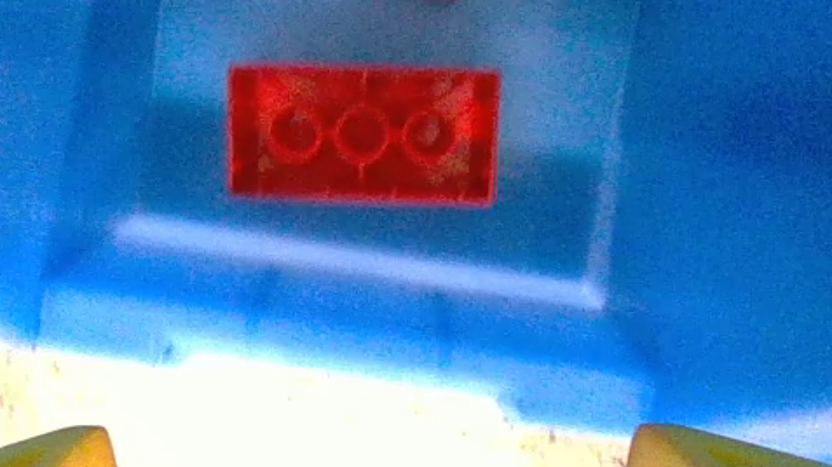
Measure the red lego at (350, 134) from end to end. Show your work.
True size ~ 6.3 cm
Endpoints: (231, 132), (496, 138)
Size in pixels = sqrt((496 - 231)**2 + (138 - 132)**2) = 265 px
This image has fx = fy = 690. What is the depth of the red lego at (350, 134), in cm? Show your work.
Depth = focal length * true size / size in pixels = 690 * 6.3 / 265 = 16.4 cm
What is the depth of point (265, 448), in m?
0.20
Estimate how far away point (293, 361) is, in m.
0.14
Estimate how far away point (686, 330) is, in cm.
13.8
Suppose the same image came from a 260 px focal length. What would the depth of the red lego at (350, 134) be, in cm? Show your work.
Depth = focal length * true size / size in pixels = 260 * 6.3 / 265 = 6.2 cm
